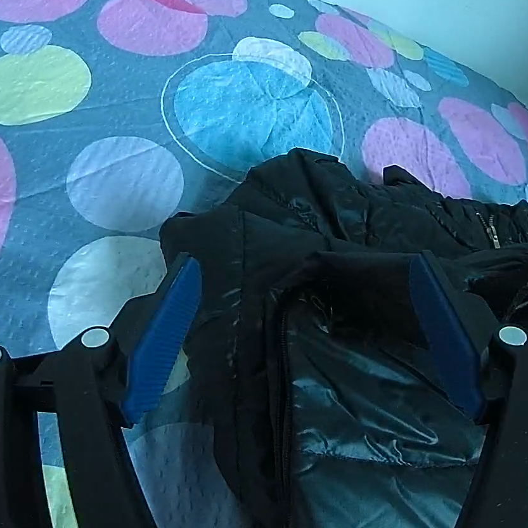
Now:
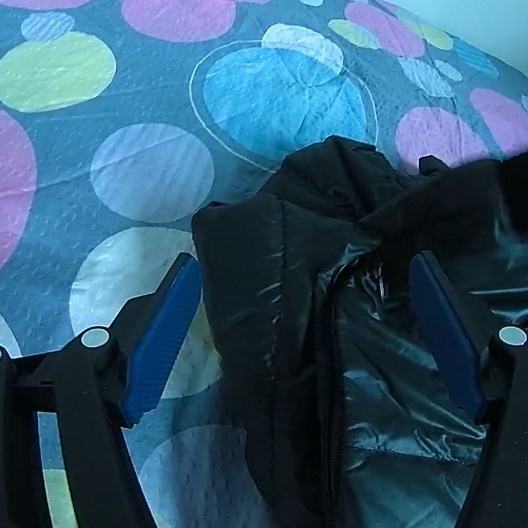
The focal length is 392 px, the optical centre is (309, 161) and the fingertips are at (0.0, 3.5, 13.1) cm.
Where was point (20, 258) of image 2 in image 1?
[2, 265]
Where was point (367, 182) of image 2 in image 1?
[328, 193]
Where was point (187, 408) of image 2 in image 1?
[159, 407]
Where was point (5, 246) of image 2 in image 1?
out of view
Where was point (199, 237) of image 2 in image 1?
[167, 245]
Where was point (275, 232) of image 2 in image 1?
[236, 241]
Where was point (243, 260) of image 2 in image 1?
[208, 266]
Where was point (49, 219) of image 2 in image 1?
[28, 229]
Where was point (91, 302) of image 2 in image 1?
[68, 307]
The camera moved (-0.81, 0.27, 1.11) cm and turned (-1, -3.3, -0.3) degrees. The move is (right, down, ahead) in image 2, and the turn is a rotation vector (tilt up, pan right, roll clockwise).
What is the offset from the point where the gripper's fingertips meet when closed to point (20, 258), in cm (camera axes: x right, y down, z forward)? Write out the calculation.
Same point in image 1: (2, 265)
Lens distortion: too large to triangulate
Estimated depth ≈ 14.7 cm
Right of the camera ≈ -14.0 cm
Down from the camera ≈ 4.7 cm
Offset = (right, down, depth) − fingertips = (-14.0, 4.7, 14.7) − (0.0, 3.5, 13.1) = (-14.0, 1.2, 1.6) cm
Is that point where the fingertips would close? no
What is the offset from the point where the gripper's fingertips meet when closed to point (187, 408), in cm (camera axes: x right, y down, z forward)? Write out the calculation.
Same point in image 1: (159, 407)
Lens distortion: too large to triangulate
Estimated depth ≈ 13.8 cm
Right of the camera ≈ -5.2 cm
Down from the camera ≈ 10.7 cm
Offset = (right, down, depth) − fingertips = (-5.2, 10.7, 13.8) − (0.0, 3.5, 13.1) = (-5.2, 7.2, 0.7) cm
Is that point where the fingertips would close? no
